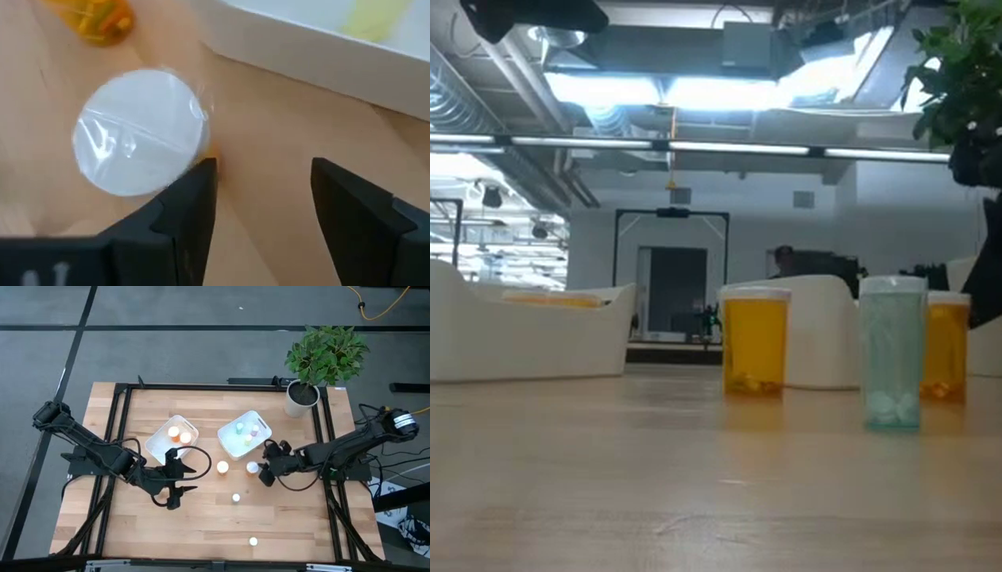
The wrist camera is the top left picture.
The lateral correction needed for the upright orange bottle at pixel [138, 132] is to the left.
